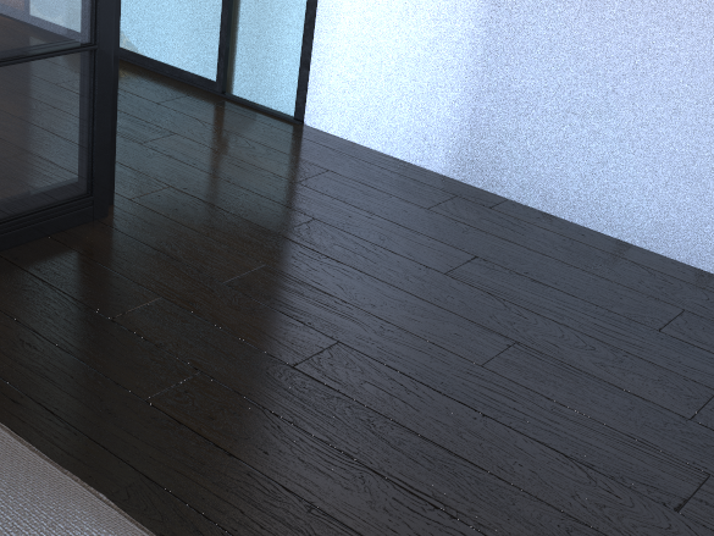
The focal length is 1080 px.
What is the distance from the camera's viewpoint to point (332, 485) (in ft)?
5.96

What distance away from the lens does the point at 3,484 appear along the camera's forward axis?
114 centimetres

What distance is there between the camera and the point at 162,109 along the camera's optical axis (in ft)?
11.2

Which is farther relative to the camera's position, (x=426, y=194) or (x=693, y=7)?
(x=426, y=194)

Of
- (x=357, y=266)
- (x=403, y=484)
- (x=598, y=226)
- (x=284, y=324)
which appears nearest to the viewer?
(x=403, y=484)

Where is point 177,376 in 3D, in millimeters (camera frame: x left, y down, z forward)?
(342, 207, 2043)

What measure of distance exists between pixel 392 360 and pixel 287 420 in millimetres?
324

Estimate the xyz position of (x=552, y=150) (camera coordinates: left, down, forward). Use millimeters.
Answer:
(-520, -315, 2967)

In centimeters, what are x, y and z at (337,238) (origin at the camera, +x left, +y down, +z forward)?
(5, -7, 270)

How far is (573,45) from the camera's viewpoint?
285cm

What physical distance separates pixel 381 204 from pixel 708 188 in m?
0.81

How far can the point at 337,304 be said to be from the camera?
2391 millimetres

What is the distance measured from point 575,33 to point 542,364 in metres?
0.99

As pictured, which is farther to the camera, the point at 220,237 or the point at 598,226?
the point at 598,226

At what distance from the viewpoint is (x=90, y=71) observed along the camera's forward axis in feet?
8.02

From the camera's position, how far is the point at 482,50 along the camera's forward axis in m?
3.00

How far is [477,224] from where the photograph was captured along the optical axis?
2.90 metres

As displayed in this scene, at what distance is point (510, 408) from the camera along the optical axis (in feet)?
6.92

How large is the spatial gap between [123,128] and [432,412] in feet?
5.21

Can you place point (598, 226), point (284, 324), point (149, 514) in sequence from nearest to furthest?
point (149, 514), point (284, 324), point (598, 226)

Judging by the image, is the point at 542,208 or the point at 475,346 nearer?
the point at 475,346

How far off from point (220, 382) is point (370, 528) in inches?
18.3

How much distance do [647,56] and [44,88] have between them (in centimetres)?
146
